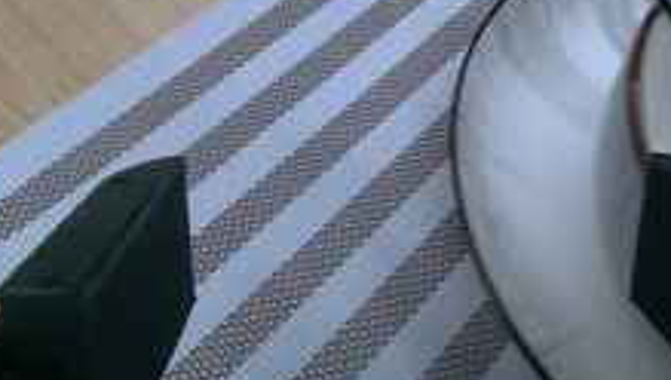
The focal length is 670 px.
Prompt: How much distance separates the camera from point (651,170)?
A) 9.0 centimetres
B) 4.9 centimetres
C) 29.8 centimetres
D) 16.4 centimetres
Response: A

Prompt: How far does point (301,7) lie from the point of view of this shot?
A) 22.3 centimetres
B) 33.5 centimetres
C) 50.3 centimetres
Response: A

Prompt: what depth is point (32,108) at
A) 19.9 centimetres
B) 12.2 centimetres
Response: A

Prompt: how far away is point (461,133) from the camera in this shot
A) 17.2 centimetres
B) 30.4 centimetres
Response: A

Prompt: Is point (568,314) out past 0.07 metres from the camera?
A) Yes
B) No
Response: A

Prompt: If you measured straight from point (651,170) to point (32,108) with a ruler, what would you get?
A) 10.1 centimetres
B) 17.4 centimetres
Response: B

